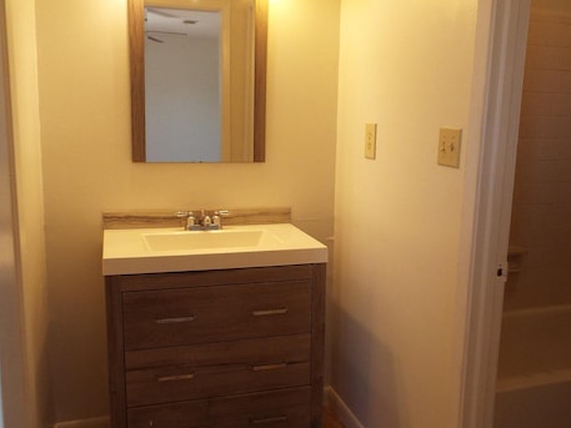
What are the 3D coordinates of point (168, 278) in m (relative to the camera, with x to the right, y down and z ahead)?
(-0.37, 0.21, 1.77)

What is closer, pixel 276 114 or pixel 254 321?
pixel 254 321

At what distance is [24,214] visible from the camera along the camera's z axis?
1573 mm

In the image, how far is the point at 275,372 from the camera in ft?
6.34

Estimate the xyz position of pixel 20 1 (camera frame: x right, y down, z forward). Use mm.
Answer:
(-802, -643, 1698)

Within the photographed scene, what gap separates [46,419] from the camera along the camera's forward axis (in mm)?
1945

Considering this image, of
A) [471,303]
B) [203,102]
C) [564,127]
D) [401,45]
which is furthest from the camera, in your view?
[564,127]

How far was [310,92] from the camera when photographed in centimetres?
232

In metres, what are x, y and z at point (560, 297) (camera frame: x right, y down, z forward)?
(1.36, 0.41, 2.71)

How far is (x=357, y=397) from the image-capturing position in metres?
2.26

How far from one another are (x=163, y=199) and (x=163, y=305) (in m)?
0.57

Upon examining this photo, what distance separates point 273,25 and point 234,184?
0.66 m

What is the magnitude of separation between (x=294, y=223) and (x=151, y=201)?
602mm

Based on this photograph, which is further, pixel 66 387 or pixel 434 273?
pixel 66 387

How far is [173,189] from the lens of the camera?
2.22 m

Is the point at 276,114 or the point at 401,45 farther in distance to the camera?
the point at 276,114

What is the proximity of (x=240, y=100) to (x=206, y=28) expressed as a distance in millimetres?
300

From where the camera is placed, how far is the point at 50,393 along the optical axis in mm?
2110

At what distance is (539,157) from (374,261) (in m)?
1.07

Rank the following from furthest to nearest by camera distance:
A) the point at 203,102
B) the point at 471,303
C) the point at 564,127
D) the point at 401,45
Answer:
the point at 564,127, the point at 203,102, the point at 401,45, the point at 471,303

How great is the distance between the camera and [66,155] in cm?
208

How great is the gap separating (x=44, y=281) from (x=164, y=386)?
62cm

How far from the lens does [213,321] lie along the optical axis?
72.3 inches
